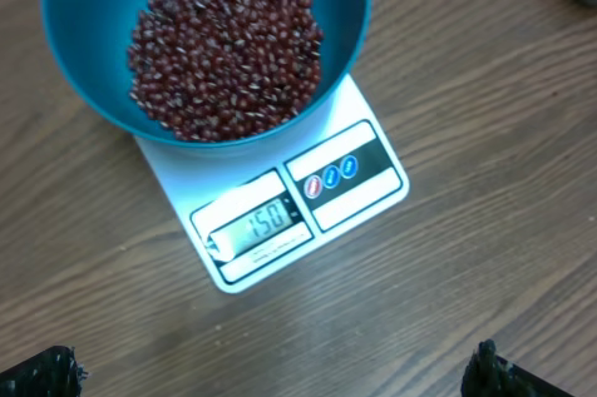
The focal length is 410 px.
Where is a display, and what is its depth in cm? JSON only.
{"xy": [257, 226], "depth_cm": 27.7}
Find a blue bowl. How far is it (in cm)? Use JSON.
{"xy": [90, 25], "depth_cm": 23.3}
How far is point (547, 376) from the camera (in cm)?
28.6
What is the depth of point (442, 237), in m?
0.297
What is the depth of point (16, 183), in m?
0.295
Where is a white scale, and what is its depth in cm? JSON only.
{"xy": [271, 198], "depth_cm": 27.8}
